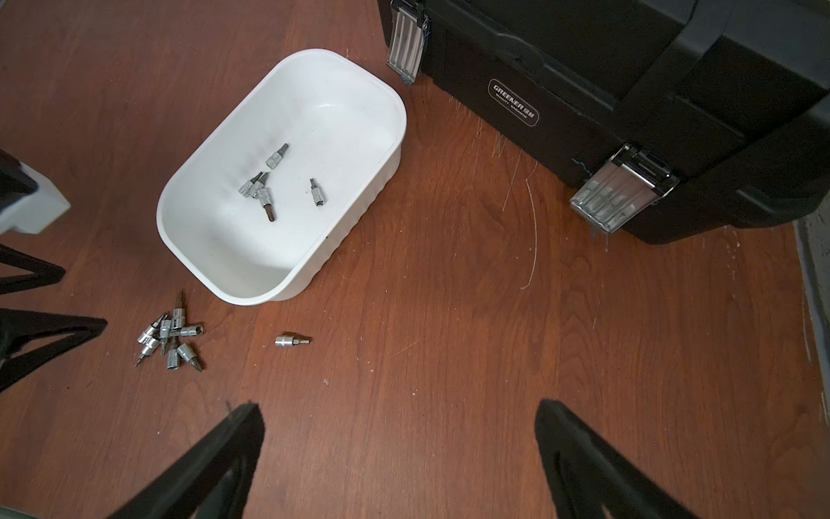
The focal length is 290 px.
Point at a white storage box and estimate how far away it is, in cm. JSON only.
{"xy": [251, 243], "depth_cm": 32.4}
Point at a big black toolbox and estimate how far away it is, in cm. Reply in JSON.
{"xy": [630, 89], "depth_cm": 19.7}
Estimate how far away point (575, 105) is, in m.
0.226
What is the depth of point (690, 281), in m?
0.281
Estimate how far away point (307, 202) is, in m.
0.332
